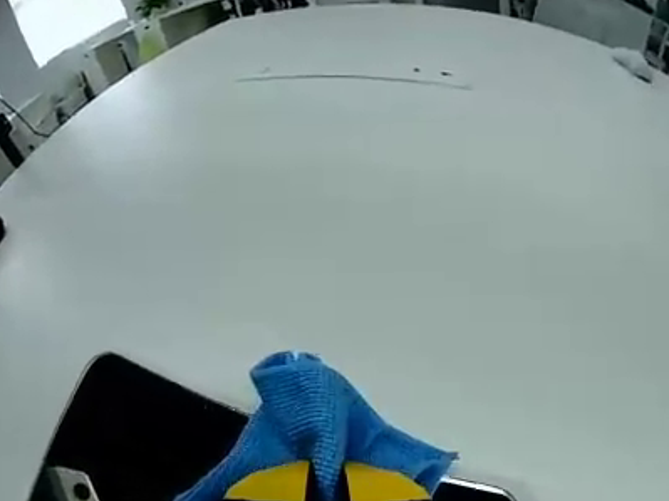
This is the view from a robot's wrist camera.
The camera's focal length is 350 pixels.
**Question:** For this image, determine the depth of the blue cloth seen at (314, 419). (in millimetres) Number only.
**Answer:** 97

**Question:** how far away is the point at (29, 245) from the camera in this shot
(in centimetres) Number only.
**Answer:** 27.3

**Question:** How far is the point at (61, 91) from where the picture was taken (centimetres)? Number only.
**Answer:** 300.0

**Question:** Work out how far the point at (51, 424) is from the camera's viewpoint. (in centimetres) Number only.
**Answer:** 14.0

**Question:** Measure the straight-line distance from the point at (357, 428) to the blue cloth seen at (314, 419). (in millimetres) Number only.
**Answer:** 14

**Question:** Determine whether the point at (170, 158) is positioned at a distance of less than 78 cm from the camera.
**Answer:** yep

